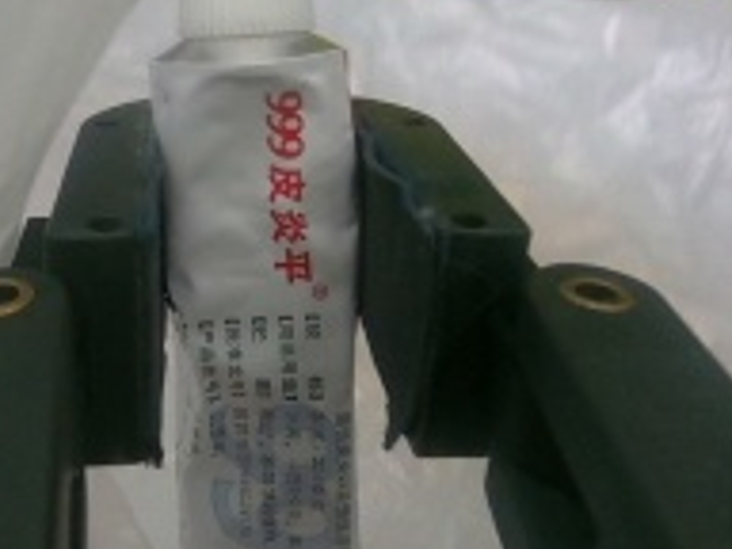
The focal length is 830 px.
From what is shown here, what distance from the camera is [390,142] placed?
98mm

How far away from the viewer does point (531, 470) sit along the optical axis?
0.267ft

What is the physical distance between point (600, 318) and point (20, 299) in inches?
2.07

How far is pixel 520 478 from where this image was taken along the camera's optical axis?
0.274ft

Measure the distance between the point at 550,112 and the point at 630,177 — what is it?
0.03 metres

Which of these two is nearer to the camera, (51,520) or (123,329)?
(51,520)

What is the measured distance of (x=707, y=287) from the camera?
207 millimetres

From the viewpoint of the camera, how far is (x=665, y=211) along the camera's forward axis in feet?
0.72

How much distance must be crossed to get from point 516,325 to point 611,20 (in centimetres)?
20.3

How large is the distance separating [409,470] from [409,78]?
0.398 ft

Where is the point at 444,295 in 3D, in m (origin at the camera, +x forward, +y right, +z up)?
(0.083, 0.007, -0.002)

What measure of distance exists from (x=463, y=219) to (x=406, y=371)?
1.8 cm

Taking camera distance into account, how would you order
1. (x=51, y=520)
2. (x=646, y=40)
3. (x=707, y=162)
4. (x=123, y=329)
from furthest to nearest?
(x=646, y=40)
(x=707, y=162)
(x=123, y=329)
(x=51, y=520)

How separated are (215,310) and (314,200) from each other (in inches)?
0.69

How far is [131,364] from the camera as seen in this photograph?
0.268ft

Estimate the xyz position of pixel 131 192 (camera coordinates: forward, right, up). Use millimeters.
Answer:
(84, -25, 9)

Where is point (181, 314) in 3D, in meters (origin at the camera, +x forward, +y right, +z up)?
(0.097, -0.022, -0.005)

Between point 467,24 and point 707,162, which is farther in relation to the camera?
point 467,24

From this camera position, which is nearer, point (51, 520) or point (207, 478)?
point (51, 520)

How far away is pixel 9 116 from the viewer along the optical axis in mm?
220

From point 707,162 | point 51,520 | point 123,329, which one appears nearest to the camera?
point 51,520

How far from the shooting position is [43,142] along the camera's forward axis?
0.716 feet

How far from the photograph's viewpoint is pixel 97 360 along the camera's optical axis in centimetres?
8.1
